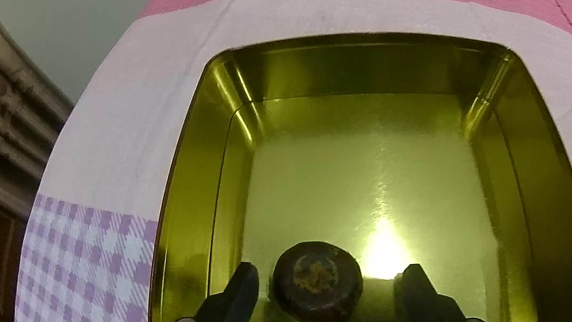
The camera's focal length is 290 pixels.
The width across the dark brown fruit at 318,285 works out to 1.5 inches.
The dark brown fruit at 318,285 is at a depth of 4.4 inches.
